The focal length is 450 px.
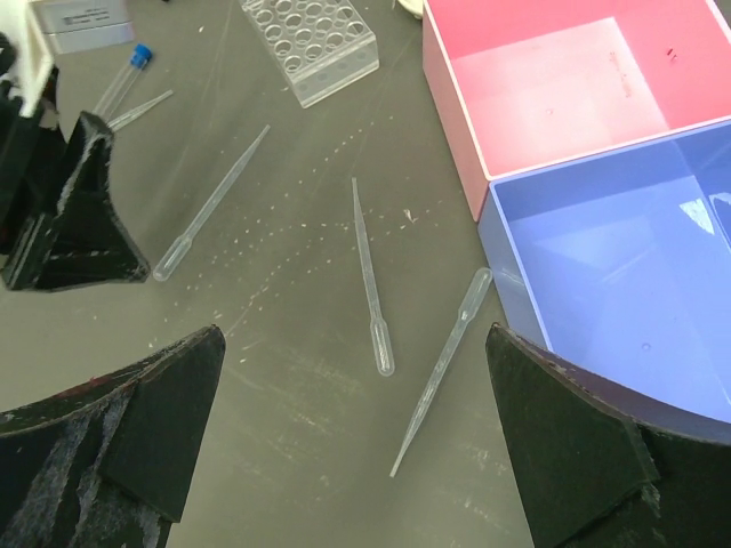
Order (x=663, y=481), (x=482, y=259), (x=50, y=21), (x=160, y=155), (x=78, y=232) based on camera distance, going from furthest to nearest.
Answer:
(x=160, y=155) → (x=482, y=259) → (x=78, y=232) → (x=50, y=21) → (x=663, y=481)

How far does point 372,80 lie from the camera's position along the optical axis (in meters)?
0.377

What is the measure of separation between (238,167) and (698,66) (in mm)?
338

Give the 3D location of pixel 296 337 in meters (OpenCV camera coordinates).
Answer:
(-0.050, 0.043, 0.326)

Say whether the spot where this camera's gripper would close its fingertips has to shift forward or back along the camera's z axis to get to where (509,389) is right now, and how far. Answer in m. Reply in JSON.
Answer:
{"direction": "back", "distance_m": 0.020}

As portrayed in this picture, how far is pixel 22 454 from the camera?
0.203 ft

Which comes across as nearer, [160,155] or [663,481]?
[663,481]

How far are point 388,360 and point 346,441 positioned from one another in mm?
62

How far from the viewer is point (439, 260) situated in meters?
0.328

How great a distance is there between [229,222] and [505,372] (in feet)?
0.922

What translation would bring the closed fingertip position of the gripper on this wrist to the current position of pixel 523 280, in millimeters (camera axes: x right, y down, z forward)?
(91, -19, 96)

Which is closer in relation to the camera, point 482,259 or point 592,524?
point 592,524

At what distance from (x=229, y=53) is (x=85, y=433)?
408mm

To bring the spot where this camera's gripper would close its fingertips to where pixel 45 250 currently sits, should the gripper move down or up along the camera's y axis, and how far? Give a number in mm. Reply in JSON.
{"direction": "up", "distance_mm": 34}

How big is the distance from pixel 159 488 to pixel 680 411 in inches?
4.40

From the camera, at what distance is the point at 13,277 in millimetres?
226

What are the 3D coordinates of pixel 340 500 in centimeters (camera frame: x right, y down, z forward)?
(-1.6, 14.7, 29.4)

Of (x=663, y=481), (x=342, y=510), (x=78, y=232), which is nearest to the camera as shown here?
(x=663, y=481)

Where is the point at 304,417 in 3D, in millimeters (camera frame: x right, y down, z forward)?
(-42, 97, 311)

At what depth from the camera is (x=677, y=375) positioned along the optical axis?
286mm

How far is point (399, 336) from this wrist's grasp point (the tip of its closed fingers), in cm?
17.2

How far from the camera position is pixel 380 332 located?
31.9 cm

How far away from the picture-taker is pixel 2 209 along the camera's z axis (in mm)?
209

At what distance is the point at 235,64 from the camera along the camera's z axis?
399 millimetres

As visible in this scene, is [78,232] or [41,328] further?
[41,328]

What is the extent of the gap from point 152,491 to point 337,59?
1.094ft

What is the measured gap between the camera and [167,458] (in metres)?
0.107
